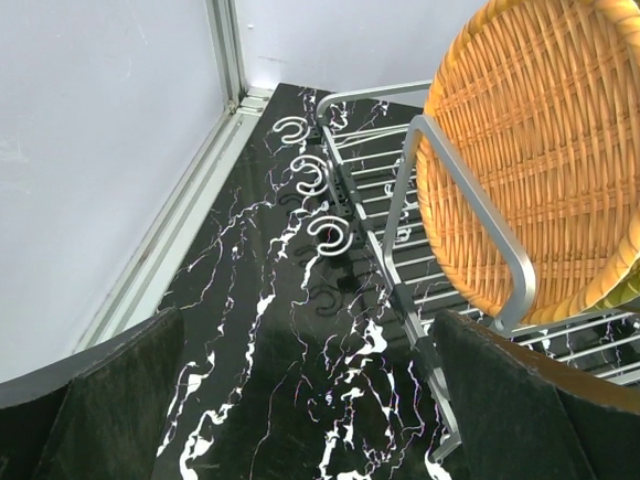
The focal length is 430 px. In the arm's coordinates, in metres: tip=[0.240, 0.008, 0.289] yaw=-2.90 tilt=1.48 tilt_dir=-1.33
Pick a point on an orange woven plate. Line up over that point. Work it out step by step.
Orange woven plate: pixel (551, 88)
Going straight down, the gripper lands at: (310, 472)
Offset right in the picture ≈ 0.117 m
Offset up in the picture ≈ 0.124 m
Picture right, in the arm's axes = (cos(yaw), sin(yaw)) = (cos(-2.90), sin(-2.90)) = (-0.971, -0.239)
Picture up, in the arm's axes = (-sin(yaw), cos(yaw)) = (0.239, -0.971)
Move = offset right · picture right + offset up · picture up = 0.117 · (-0.971, -0.239) + 0.124 · (0.239, -0.971) = (-0.084, -0.148) m
Target = tip + move = (0.240, 0.008) + (-0.084, -0.148) = (0.156, -0.140) m
Length of the move = √((-0.084)² + (-0.148)²) = 0.170 m
Lined up before moving (within 0.02 m)? 0.170 ≥ 0.02, so no
